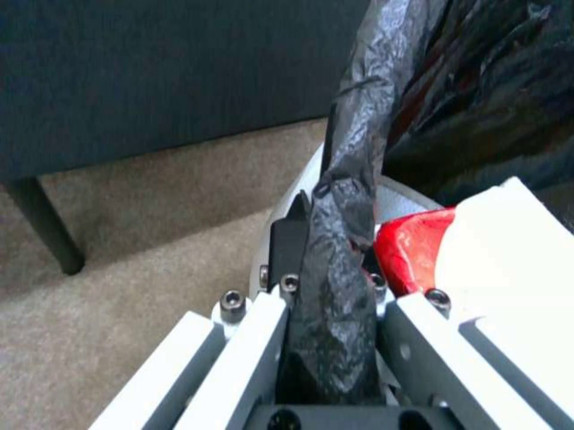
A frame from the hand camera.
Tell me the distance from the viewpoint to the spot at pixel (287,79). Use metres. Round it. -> around 0.29 metres
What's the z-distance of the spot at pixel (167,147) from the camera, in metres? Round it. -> around 0.28 metres
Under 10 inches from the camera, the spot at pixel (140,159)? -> nope
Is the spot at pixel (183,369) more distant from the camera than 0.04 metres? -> yep
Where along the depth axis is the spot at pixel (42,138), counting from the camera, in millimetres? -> around 220 millimetres
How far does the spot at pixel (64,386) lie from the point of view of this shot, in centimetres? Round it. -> around 34 centimetres
